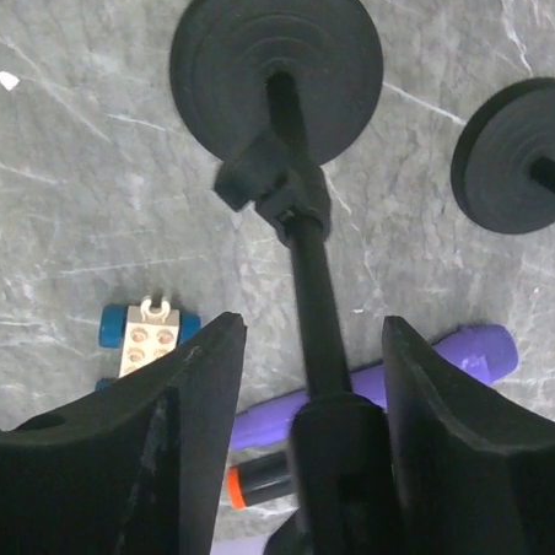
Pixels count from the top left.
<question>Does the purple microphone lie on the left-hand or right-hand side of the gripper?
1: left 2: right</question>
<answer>2</answer>
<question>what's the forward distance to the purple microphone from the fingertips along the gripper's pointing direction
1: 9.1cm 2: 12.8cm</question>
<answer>2</answer>
